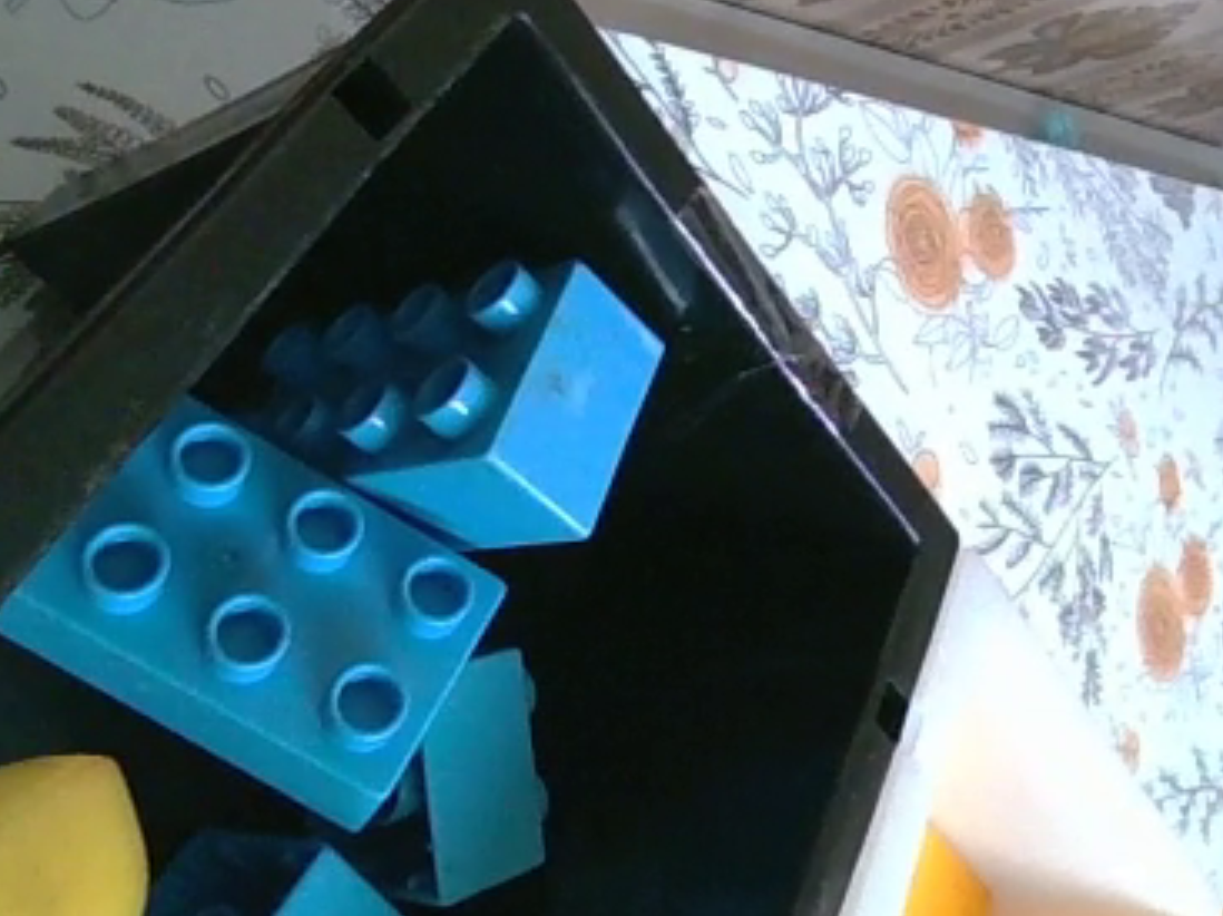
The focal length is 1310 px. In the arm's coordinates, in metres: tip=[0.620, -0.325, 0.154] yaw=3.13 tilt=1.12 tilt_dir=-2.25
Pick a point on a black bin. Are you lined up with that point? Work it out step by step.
Black bin: at (863, 790)
Spot straight below the gripper: (21, 796)
Error right in the image: about 0.079 m
Error up in the image: about 0.000 m
Image right, in the arm's axes = (cos(yaw), sin(yaw)) = (cos(3.13), sin(3.13)) = (-1.000, 0.012)
Image up, in the arm's axes = (-sin(yaw), cos(yaw)) = (-0.012, -1.000)
Move = error right * image right + error up * image up = 0.079 * (-1.000, 0.012) + 0.000 * (-0.012, -1.000) = (-0.079, 0.001) m
Goal = tip + move = (0.620, -0.325) + (-0.079, 0.001) = (0.541, -0.324) m
Distance to move = sqrt((-0.079)^2 + 0.001^2) = 0.079 m
Lined up (within 0.02 m)? 0.079 >= 0.02, so no
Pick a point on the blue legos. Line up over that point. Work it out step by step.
Blue legos: at (282, 610)
Spot straight below the gripper: (21, 796)
Error right in the image: about 0.008 m
Error up in the image: about 0.021 m
Image right, in the arm's axes = (cos(yaw), sin(yaw)) = (cos(3.13), sin(3.13)) = (-1.000, 0.012)
Image up, in the arm's axes = (-sin(yaw), cos(yaw)) = (-0.012, -1.000)
Move = error right * image right + error up * image up = 0.008 * (-1.000, 0.012) + 0.021 * (-0.012, -1.000) = (-0.008, -0.021) m
Goal = tip + move = (0.620, -0.325) + (-0.008, -0.021) = (0.612, -0.346) m
Distance to move = sqrt((-0.008)^2 + (-0.021)^2) = 0.022 m
Already lined up (within 0.02 m)? 0.022 >= 0.02, so no
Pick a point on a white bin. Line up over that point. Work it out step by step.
White bin: at (1064, 810)
Spot straight below the gripper: (21, 796)
Error right in the image: about 0.161 m
Error up in the image: about -0.005 m
Image right, in the arm's axes = (cos(yaw), sin(yaw)) = (cos(3.13), sin(3.13)) = (-1.000, 0.012)
Image up, in the arm's axes = (-sin(yaw), cos(yaw)) = (-0.012, -1.000)
Move = error right * image right + error up * image up = 0.161 * (-1.000, 0.012) + (-0.005) * (-0.012, -1.000) = (-0.161, 0.007) m
Goal = tip + move = (0.620, -0.325) + (-0.161, 0.007) = (0.459, -0.318) m
Distance to move = sqrt((-0.161)^2 + 0.007^2) = 0.161 m
Already lined up (within 0.02 m)? 0.161 >= 0.02, so no
